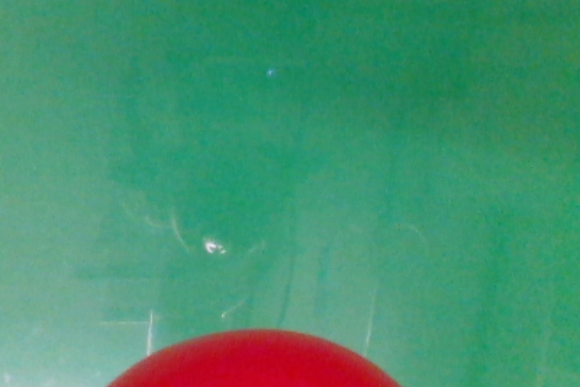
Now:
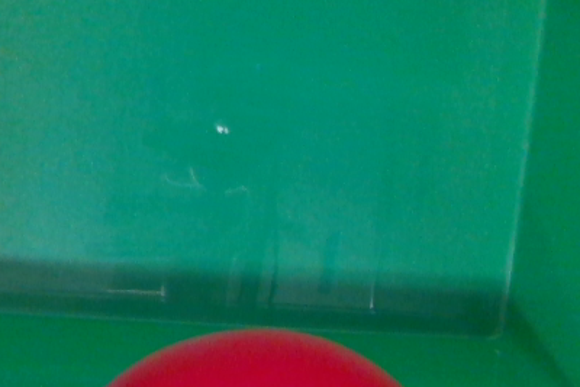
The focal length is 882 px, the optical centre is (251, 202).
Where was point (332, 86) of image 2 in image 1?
[366, 188]
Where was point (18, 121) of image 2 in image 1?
out of view
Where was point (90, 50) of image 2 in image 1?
[30, 140]
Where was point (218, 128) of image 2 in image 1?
[208, 245]
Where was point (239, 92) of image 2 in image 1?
[238, 196]
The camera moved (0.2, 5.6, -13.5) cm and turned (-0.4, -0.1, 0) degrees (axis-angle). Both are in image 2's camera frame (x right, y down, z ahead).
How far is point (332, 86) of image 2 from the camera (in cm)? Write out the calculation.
Same point in image 1: (366, 188)
Lens distortion: small
With the camera's turn undone = (366, 188) rotated by (0.4, 0.1, 0) degrees = (368, 182)
Disparity in y = 182 - 86 = 96 px
Pixels from centre = 182 - 202 = -20 px
Depth = (focal length × move down - pixels from centre × move ahead) / disparity = (882 × 5.6 - (-20) × (-13.5)) / 96 = (4939.2 - 270) / 96 = 4669.2 / 96 = 48.6 cm
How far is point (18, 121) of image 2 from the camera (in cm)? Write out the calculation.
Same point in image 1: out of view, so can't triangulate
Estimated depth ≈ 48.5 cm
